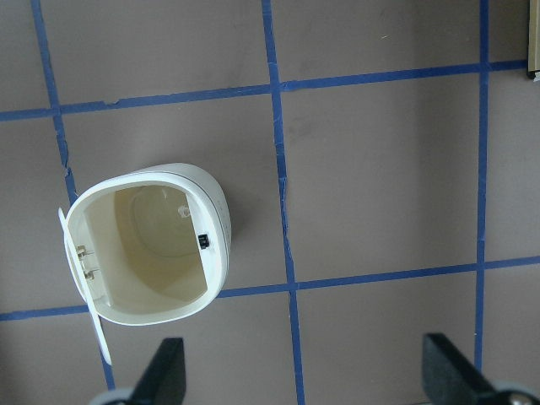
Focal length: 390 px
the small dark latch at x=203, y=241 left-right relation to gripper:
left
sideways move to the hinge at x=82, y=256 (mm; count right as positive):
-169
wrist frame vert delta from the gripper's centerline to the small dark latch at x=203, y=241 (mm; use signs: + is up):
10
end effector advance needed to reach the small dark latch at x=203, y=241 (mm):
170
